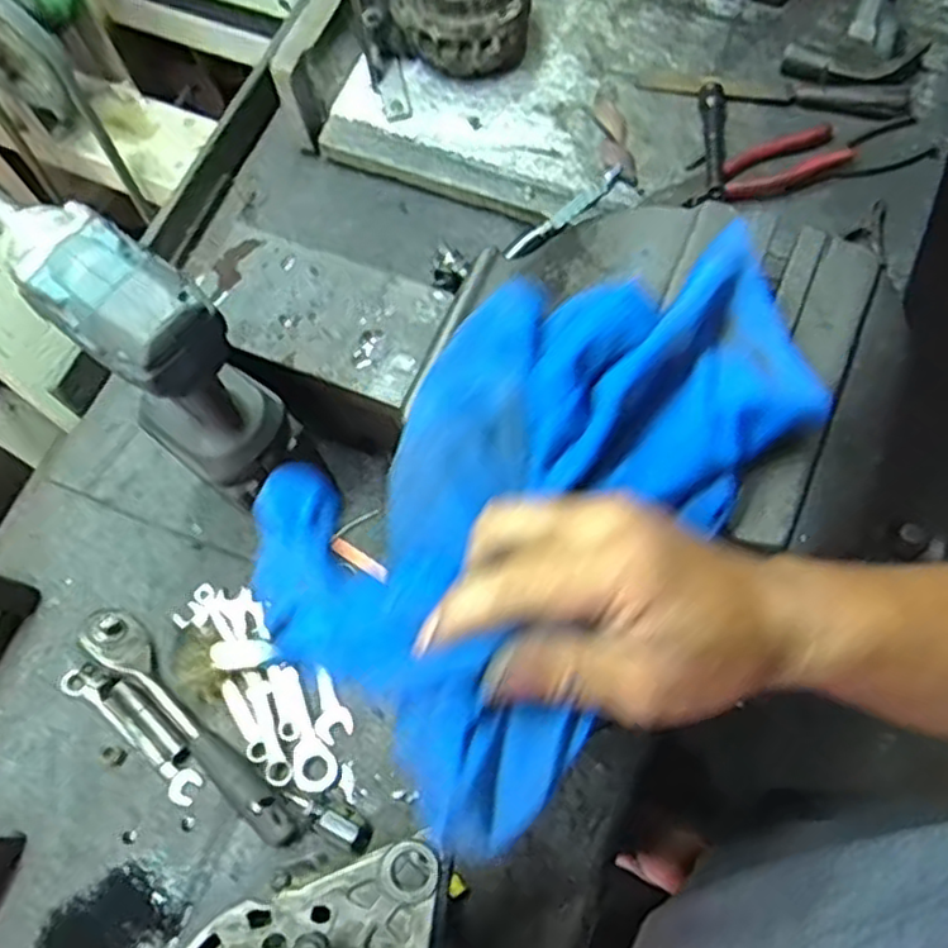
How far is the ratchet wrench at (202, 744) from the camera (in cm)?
65.8
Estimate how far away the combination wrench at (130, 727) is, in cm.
66.9
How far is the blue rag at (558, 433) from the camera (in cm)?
37.6
